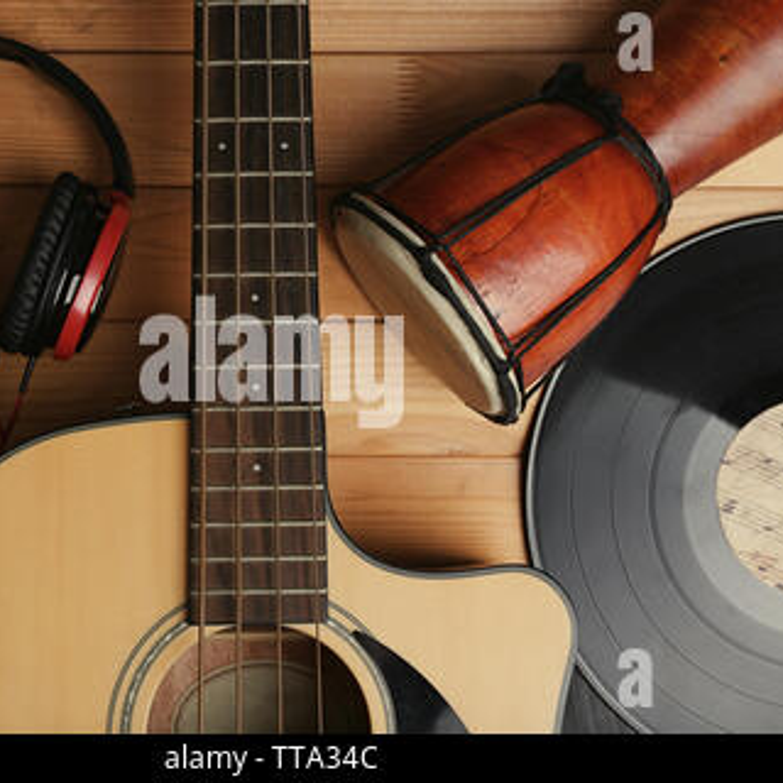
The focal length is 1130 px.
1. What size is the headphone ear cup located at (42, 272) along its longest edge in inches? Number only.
3
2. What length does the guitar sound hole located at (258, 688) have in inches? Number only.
4
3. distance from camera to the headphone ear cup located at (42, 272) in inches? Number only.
20
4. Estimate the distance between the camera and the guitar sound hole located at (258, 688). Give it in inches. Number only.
22
